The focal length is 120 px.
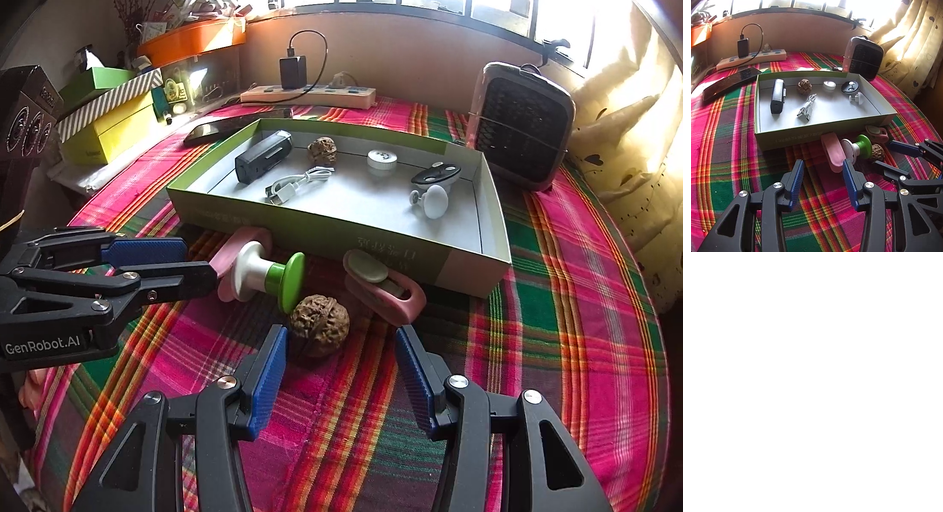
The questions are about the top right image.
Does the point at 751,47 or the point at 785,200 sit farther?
the point at 751,47

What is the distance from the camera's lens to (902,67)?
553 mm

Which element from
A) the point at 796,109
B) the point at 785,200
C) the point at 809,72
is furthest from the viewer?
the point at 809,72

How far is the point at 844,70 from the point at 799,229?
36.5 cm

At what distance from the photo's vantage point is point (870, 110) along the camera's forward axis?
0.233 meters

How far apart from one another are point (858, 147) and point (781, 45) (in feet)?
1.712

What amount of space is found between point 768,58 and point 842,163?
0.382 metres

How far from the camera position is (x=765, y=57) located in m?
0.317

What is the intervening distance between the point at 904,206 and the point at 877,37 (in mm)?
657

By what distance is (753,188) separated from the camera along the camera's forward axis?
106 mm

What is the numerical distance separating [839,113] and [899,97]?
0.980ft

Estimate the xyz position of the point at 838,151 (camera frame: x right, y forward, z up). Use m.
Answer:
(0.024, 0.130, -0.029)

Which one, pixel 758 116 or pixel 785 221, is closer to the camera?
pixel 785 221

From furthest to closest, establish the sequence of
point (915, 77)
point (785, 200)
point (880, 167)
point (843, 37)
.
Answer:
point (915, 77), point (843, 37), point (880, 167), point (785, 200)

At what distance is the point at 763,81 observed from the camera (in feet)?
0.679

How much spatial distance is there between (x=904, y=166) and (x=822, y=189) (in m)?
0.150

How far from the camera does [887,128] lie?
210 millimetres

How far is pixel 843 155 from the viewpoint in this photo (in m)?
0.128

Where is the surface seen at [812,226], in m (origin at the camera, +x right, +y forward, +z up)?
(-0.006, 0.090, -0.102)

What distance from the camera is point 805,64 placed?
13.64 inches

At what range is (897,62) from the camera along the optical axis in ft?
1.582

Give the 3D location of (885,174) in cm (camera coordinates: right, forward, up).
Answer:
(7.9, 11.3, -5.6)

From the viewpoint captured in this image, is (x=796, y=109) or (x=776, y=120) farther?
(x=796, y=109)
